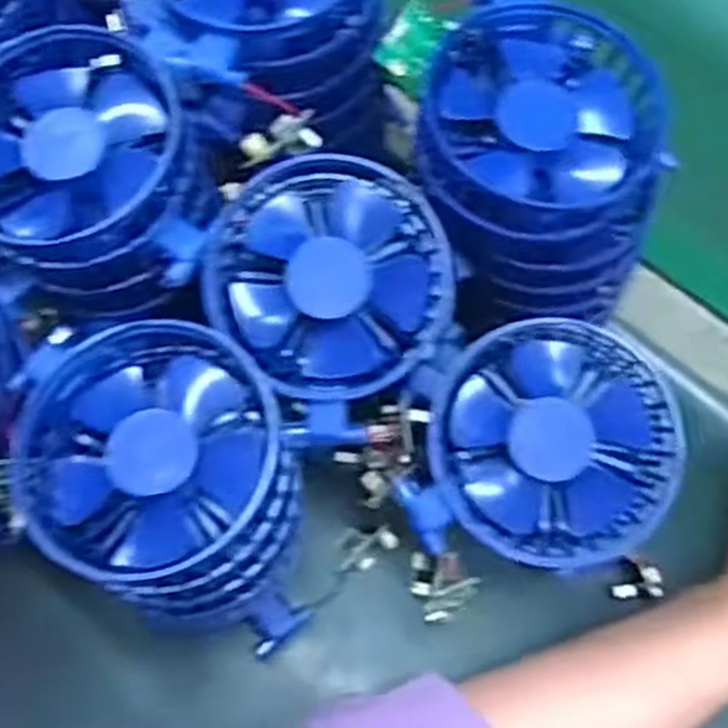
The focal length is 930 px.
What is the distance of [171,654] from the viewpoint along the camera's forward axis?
1.402 ft

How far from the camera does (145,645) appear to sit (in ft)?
1.40

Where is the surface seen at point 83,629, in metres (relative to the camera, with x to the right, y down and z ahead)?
(-0.127, 0.117, 0.425)

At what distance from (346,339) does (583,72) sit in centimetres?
14.5

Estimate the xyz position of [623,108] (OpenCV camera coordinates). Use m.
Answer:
(0.102, -0.103, 0.363)

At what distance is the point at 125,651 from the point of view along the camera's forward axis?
1.393 feet

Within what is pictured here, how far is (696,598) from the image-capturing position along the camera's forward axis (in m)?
0.43

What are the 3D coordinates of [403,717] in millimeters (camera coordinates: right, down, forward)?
(14, 134, 373)

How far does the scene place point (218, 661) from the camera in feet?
1.41

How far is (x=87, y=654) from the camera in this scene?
0.42 metres

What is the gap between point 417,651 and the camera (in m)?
0.44

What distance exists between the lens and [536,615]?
444mm

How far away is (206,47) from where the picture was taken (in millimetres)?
331
